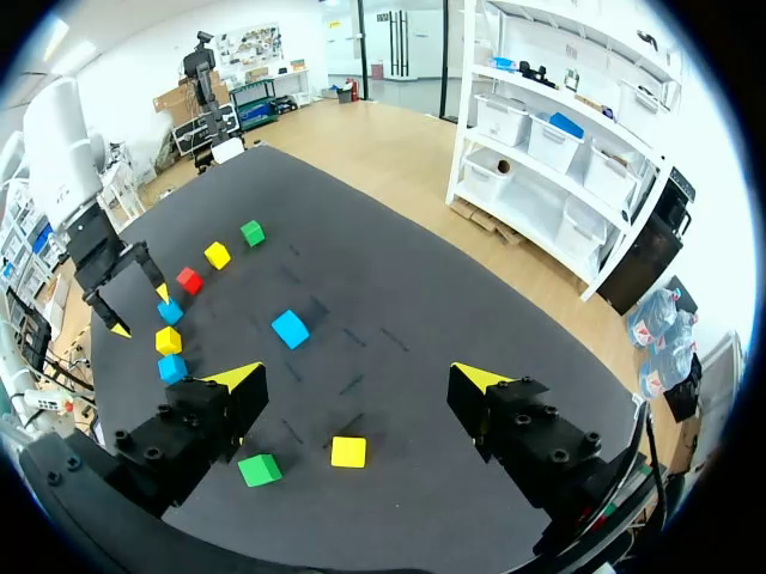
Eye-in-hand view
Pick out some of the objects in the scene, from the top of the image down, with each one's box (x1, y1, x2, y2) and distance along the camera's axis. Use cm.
white plastic bin: [475, 94, 529, 146], 94.6 cm
white plastic bin: [528, 114, 584, 173], 83.3 cm
white plastic bin: [464, 148, 513, 202], 119.3 cm
green cube: [241, 220, 265, 246], 39.4 cm
yellow cube: [205, 242, 231, 270], 36.7 cm
red cube: [176, 268, 203, 295], 33.3 cm
blue cube: [157, 298, 183, 326], 30.4 cm
blue cube: [272, 310, 310, 350], 28.1 cm
yellow cube: [156, 326, 182, 356], 26.5 cm
blue cube: [158, 354, 188, 384], 24.1 cm
yellow cube: [330, 436, 366, 468], 19.4 cm
green cube: [238, 454, 282, 487], 17.8 cm

